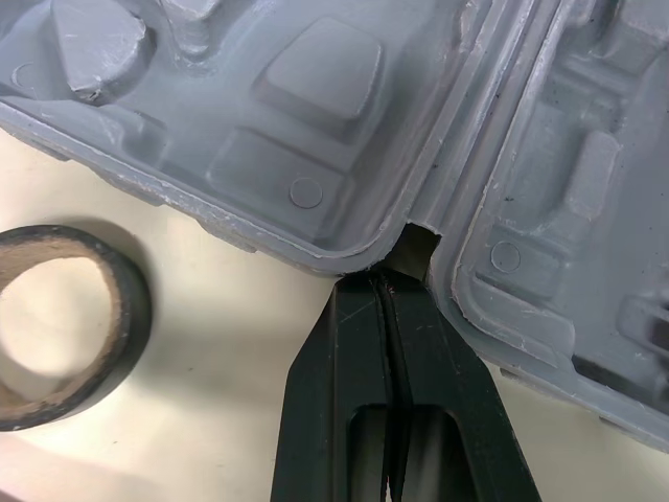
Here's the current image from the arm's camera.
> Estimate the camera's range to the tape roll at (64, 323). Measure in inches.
Somewhere near 3.7 inches.
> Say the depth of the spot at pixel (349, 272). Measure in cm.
The spot at pixel (349, 272) sits about 8.2 centimeters away.
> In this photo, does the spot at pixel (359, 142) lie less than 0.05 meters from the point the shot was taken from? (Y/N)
N
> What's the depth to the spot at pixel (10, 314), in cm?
I'd estimate 9.3 centimeters.
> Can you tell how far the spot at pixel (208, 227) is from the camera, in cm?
I'd say 9.2 centimeters.
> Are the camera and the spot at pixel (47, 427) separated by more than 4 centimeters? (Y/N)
Y
